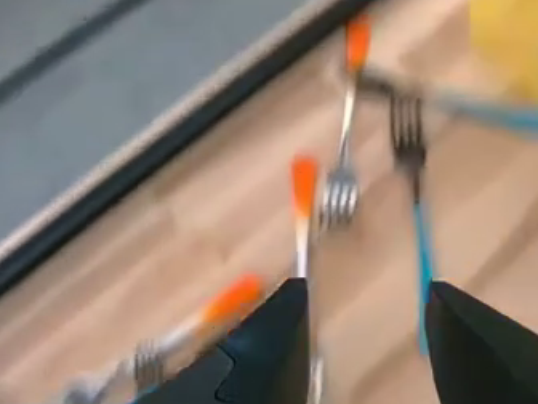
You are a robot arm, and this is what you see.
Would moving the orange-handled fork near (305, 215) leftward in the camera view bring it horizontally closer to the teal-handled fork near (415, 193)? No
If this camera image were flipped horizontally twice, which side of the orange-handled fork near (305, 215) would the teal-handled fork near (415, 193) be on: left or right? Right
